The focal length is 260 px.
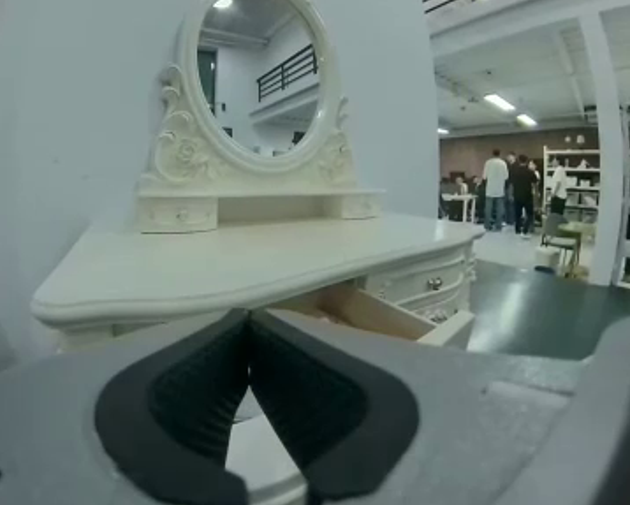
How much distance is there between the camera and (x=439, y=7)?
2755mm

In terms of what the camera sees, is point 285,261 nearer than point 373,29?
Yes

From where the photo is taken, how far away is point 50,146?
1.286 feet

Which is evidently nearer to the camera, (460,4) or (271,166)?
(271,166)

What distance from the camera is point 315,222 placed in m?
0.750

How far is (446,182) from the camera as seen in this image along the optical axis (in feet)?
22.694

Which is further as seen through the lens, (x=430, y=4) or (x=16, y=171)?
(x=430, y=4)

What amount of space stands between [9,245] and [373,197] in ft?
3.413

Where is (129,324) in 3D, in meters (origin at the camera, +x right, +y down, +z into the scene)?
(-0.189, 0.087, 0.242)

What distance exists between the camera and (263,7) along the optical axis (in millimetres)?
605

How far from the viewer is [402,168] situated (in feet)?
3.832

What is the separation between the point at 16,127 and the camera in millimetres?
324

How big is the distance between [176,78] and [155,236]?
0.408 m

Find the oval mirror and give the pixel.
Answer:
[259, 69]

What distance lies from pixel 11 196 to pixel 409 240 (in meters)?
0.939

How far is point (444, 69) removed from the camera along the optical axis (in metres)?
3.808

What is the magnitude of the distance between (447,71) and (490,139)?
3.017m

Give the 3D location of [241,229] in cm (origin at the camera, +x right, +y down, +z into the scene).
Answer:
(-16.9, -5.0, 60.6)
